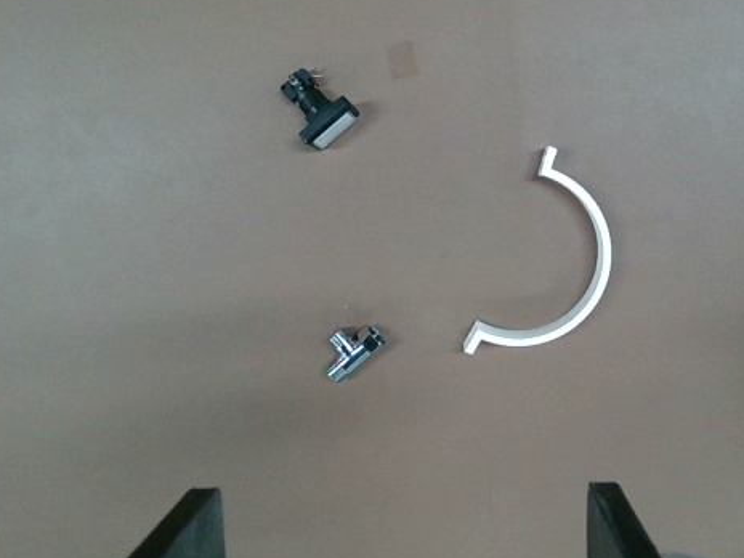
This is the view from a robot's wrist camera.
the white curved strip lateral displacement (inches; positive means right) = 1.6
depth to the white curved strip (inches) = 21.8
